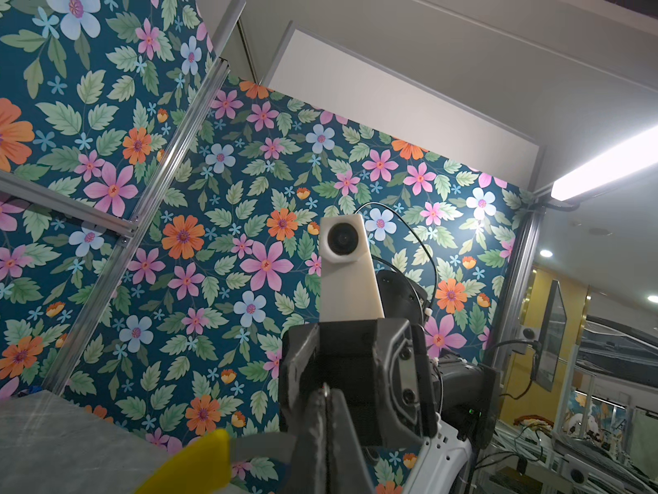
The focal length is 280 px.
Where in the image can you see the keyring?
(261, 445)

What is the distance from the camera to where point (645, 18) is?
120.8 centimetres

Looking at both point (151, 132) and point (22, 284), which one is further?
point (151, 132)

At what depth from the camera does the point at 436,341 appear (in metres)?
0.738

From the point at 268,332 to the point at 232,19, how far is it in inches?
39.12

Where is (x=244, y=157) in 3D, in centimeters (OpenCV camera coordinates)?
(-25.2, -24.9, 82.5)

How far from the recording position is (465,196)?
81.3 centimetres

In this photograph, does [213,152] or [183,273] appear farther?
[213,152]

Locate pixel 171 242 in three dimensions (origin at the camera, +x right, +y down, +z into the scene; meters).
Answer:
(-0.442, -0.012, 0.777)

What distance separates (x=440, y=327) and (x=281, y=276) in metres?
0.454

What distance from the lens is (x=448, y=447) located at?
421 millimetres

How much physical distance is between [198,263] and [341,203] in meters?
0.430

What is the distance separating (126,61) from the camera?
1.928 feet

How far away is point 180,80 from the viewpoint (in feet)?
2.463

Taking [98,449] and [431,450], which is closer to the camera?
[431,450]

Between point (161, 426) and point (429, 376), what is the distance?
2.551 feet

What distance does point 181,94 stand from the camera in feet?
2.532

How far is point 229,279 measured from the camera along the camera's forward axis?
76.1cm
